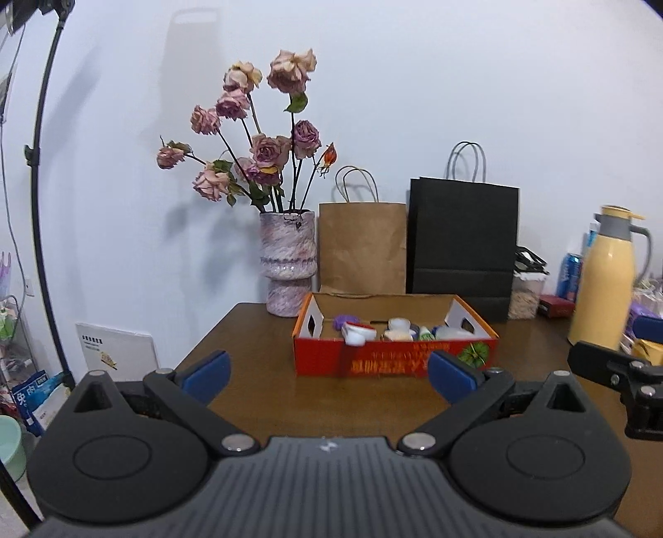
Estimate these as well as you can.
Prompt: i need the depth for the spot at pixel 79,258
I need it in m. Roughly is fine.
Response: 0.84 meters

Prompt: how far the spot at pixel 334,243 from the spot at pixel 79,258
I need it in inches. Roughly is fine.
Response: 36 inches

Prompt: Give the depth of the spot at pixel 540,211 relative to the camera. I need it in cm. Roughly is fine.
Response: 70 centimeters

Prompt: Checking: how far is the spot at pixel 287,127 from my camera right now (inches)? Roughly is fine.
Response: 28 inches

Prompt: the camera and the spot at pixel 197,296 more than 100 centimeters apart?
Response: nope

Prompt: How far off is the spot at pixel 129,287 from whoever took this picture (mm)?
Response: 849 millimeters

